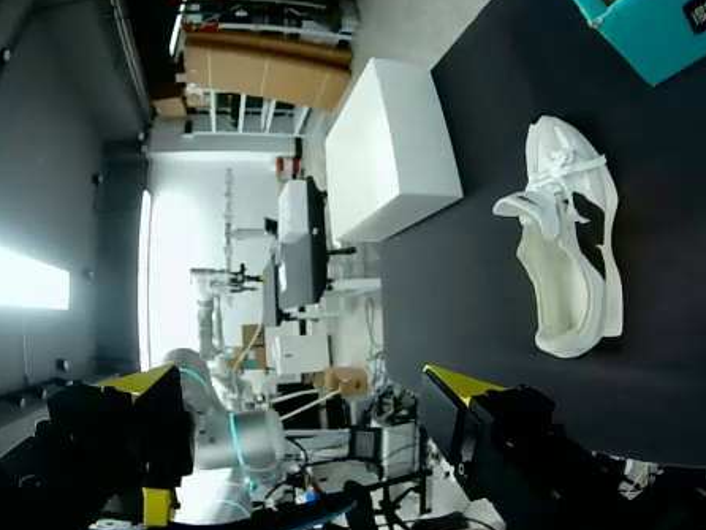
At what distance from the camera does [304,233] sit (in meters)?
1.808

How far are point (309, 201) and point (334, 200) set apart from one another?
3.136 feet

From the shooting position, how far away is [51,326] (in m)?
2.552

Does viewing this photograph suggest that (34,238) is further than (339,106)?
No

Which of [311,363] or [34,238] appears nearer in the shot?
[34,238]

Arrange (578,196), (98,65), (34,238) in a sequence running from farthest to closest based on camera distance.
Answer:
(98,65), (34,238), (578,196)

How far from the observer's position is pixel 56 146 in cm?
243.5

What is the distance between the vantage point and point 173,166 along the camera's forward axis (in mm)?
4468

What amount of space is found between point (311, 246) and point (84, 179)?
3.796m

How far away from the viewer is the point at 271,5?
2567 millimetres

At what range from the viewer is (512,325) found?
0.487m

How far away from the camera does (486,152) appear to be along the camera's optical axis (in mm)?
523

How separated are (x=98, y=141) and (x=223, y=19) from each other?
2713mm

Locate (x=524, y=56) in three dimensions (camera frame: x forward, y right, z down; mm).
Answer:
(396, 281, -314)

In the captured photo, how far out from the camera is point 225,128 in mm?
4607

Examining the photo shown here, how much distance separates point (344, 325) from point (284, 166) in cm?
277.1

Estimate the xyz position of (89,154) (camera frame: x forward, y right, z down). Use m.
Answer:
(3.303, -3.501, -1.502)

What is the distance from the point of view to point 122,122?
12.208 ft

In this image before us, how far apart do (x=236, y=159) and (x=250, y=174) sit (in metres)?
0.350

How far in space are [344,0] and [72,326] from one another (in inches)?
195.30

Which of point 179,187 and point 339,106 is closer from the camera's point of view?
point 339,106

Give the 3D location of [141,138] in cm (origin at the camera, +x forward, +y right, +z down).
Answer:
(419.7, -323.9, -199.1)

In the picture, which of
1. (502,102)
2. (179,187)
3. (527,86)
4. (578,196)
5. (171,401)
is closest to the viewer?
(171,401)
